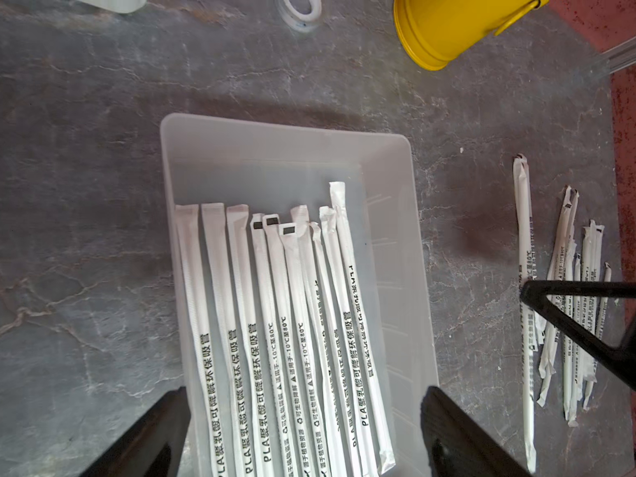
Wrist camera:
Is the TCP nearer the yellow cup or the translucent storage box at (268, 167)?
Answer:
translucent storage box
